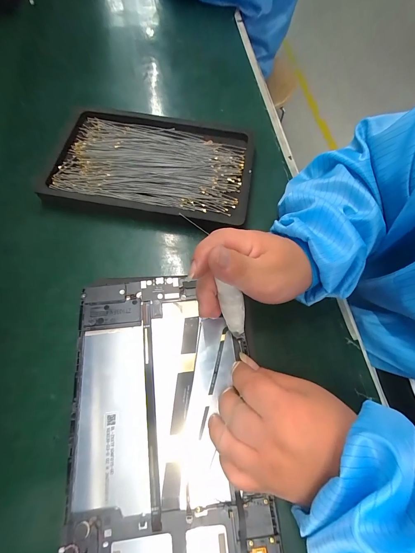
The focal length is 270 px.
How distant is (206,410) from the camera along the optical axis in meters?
0.220

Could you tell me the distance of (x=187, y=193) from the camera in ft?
1.044

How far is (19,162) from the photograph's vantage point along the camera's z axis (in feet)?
3.338

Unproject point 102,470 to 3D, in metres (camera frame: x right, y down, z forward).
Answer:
(-0.079, 0.147, 0.202)

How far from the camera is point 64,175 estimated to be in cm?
32.8

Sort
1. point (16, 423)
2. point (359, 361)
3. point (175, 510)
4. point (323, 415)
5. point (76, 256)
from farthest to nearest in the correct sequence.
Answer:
point (76, 256) > point (359, 361) > point (16, 423) > point (175, 510) > point (323, 415)

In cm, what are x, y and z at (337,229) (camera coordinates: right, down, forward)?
(10.6, -3.8, 21.9)

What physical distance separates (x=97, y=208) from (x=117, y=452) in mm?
244

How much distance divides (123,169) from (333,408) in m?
0.322

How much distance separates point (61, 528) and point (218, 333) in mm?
177

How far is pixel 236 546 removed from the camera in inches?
7.30

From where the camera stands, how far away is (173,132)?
0.360 meters

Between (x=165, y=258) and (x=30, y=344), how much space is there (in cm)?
15.7

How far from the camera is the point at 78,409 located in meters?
0.219

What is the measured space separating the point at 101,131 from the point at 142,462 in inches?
14.87

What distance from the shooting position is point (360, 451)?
14.7 cm

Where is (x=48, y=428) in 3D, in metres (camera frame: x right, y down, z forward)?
(-0.138, 0.132, 0.232)

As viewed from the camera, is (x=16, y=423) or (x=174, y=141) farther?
(x=174, y=141)

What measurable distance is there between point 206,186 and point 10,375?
0.917 ft

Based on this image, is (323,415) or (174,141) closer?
(323,415)

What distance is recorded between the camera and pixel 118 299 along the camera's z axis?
0.827 feet

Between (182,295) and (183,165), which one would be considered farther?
(183,165)

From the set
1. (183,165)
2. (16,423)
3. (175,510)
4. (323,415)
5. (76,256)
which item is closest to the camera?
(323,415)
